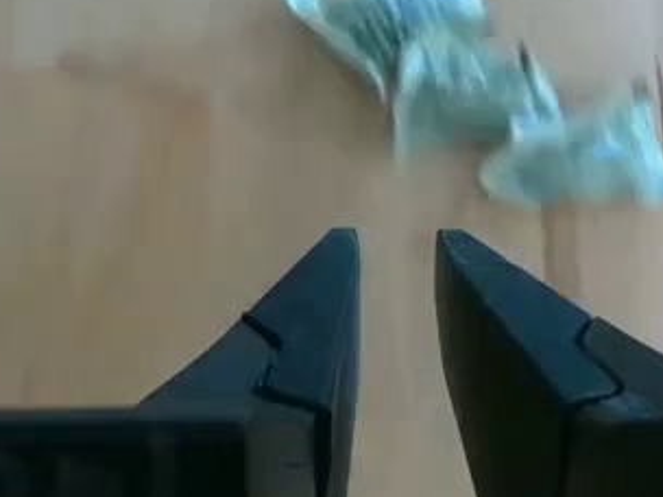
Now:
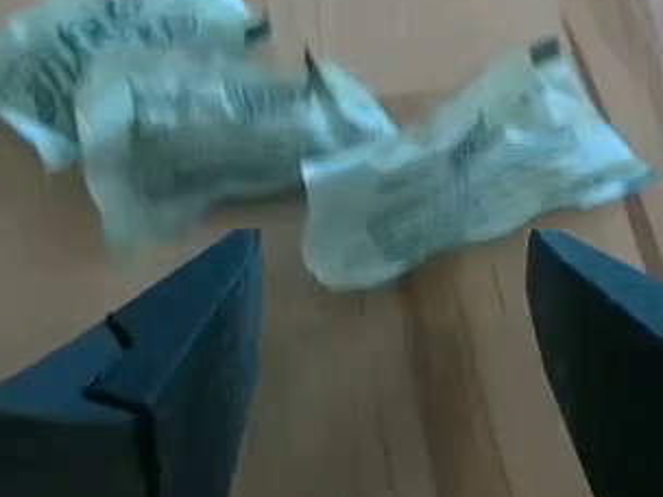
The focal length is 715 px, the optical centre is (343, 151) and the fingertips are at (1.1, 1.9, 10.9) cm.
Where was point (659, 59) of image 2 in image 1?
out of view
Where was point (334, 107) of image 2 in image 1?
[535, 92]
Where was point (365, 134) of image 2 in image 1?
[546, 115]
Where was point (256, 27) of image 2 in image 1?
[489, 21]
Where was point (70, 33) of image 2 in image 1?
out of view
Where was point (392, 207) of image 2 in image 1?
[538, 167]
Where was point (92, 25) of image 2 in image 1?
out of view
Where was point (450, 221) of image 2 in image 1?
[568, 184]
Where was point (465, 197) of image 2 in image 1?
[577, 171]
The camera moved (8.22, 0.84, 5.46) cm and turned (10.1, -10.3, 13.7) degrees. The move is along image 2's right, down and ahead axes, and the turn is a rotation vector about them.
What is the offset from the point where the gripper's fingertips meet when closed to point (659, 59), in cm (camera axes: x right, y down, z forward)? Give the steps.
In image 1: out of view, so can't triangulate
Estimated depth ≈ 14.3 cm
Right of the camera = (x − centre x) × depth / focal length = (659 − 343) × 14.3 / 715 = 6.3 cm
Down from the camera = (y − centre y) × depth / focal length = (59 − 151) × 14.3 / 715 = -1.8 cm
From the fingertips = (right, down, depth) − fingertips = (6.3, -1.8, 14.3) − (1.1, 1.9, 10.9) = (5.2, -3.7, 3.4) cm
Between the fingers? no
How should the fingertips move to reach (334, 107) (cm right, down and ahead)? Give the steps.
In image 1: (535, 92)
Lens distortion: small
Without the rotation = (535, 92) rotated by (-10.1, 10.3, -13.7) degrees = (673, 155)
Shift in x = 673 − 334 = 339 px
Pixels from centre = 673 − 343 = 330 px
Depth = (focal length × move right − pixels from centre × move ahead) / shift = (715 × 8.22 − 330 × 5.46) / 339 = (5877.3 − 1801.8) / 339 = 4075.5 / 339 = 12.0 cm
Right of the camera = (x − centre x) × depth / focal length = (334 − 343) × 12.0 / 715 = -0.2 cm
Down from the camera = (y − centre y) × depth / focal length = (107 − 151) × 12.0 / 715 = -0.7 cm
From the fingertips = (right, down, depth) − fingertips = (-0.2, -0.7, 12.0) − (1.1, 1.9, 10.9) = (-1.3, -2.6, 1.1) cm
Between the fingers? no
